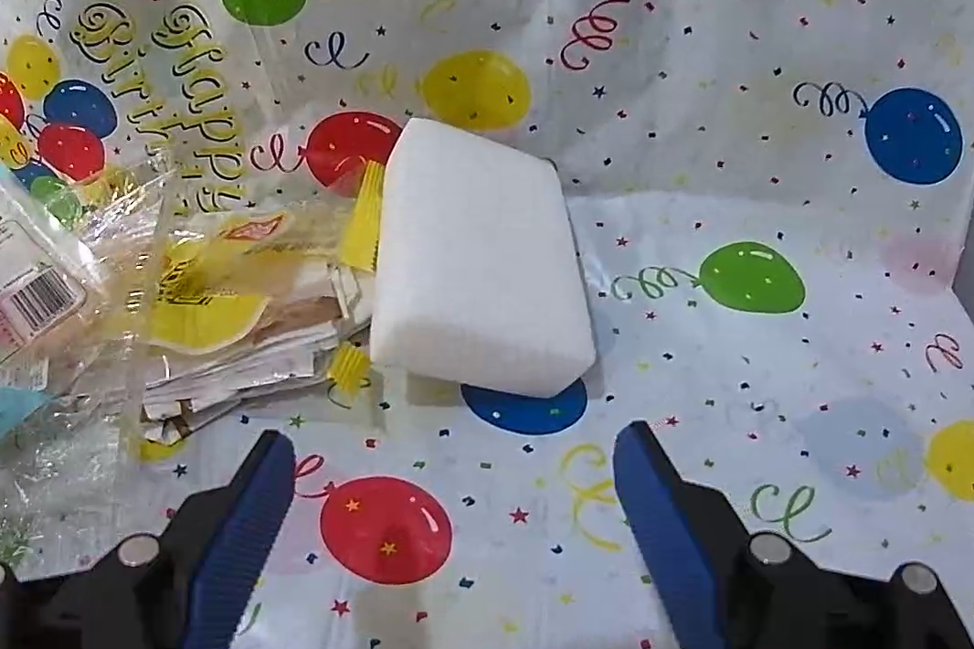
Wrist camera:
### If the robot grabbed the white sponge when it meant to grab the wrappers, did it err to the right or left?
right

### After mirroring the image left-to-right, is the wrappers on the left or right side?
right

